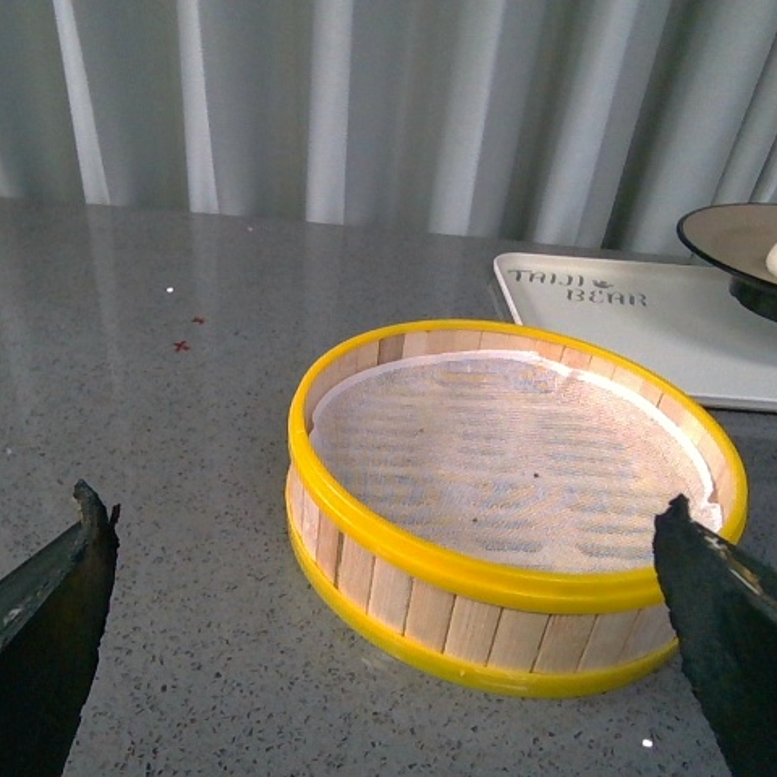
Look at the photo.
**What is the fingertip distance to the round wooden steamer basket seen at column 481, row 624, in m? No need to be exact. Number only.**
0.17

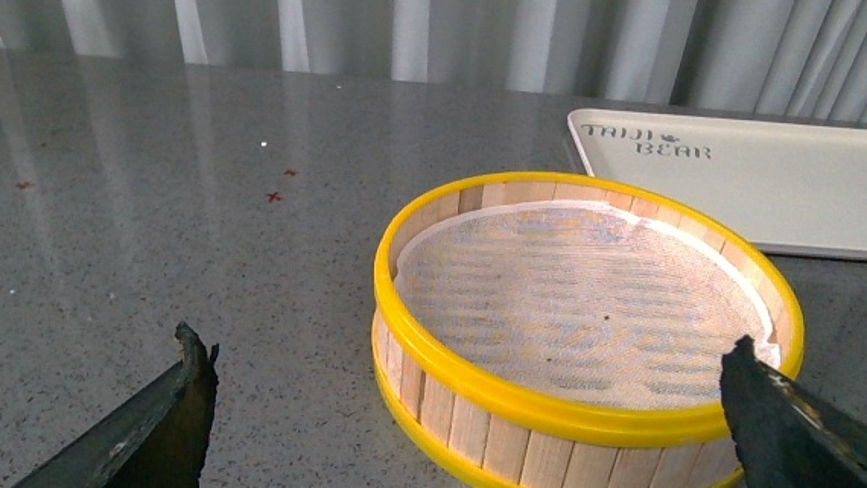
**What is the fingertip distance to the yellow-rimmed wooden steamer basket seen at column 577, row 444, in m? No need to be exact. Number only.**
0.16

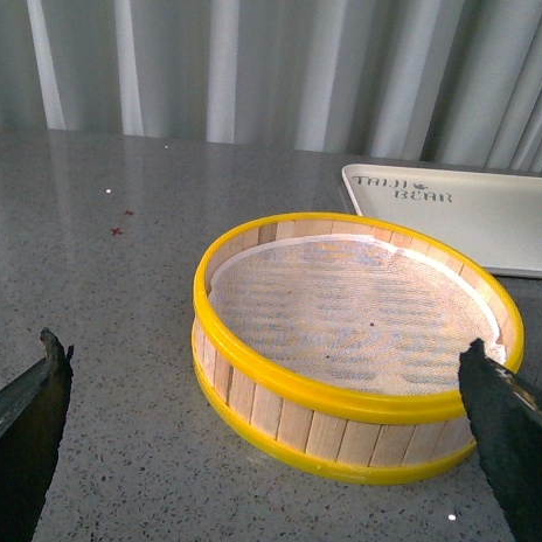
**What is the fingertip distance to the yellow-rimmed wooden steamer basket seen at column 334, row 325, in m? No need to be exact. Number only.**
0.26

